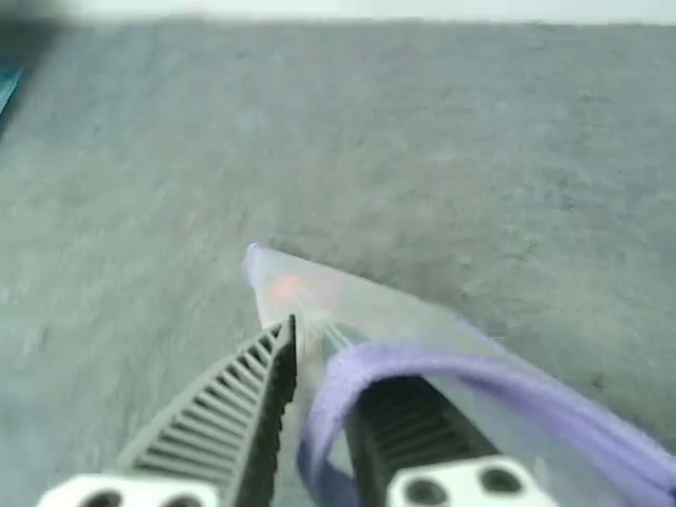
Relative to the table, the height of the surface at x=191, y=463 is 207 millimeters.
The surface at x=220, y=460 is 208 millimeters above the table.
